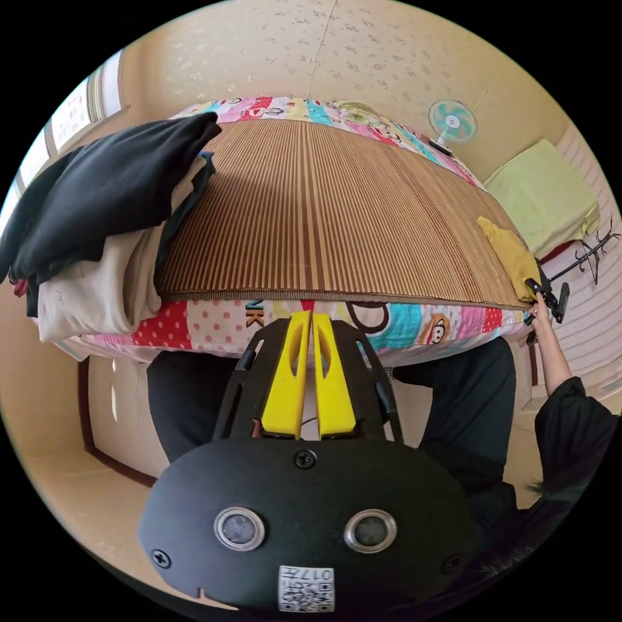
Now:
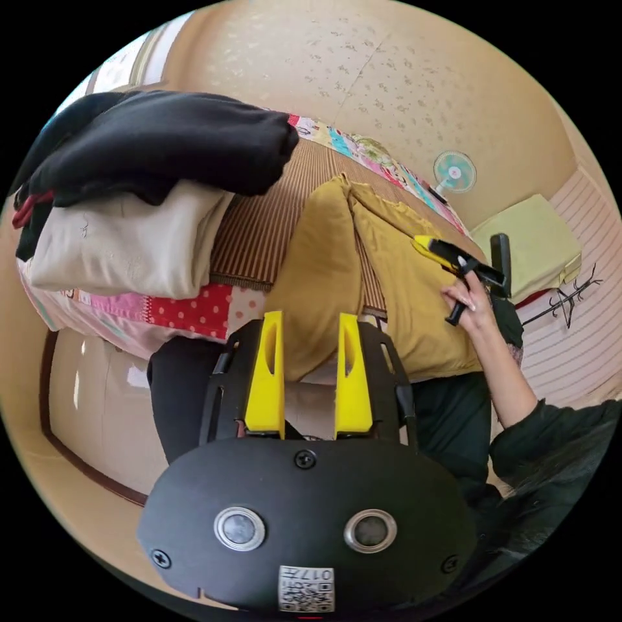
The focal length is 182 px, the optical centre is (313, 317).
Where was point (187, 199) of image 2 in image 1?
[111, 251]
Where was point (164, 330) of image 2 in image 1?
[149, 347]
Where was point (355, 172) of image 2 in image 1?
[335, 142]
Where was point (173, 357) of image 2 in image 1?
[158, 369]
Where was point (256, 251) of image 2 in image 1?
[206, 260]
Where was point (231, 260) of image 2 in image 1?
[185, 275]
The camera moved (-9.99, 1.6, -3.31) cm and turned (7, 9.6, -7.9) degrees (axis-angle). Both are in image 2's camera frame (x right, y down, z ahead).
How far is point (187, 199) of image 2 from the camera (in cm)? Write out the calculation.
Same point in image 1: (111, 251)
Lens distortion: too large to triangulate
Estimated depth ≈ 11.2 cm
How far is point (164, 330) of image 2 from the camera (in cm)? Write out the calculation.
Same point in image 1: (149, 347)
Lens distortion: too large to triangulate
Estimated depth ≈ 19.8 cm
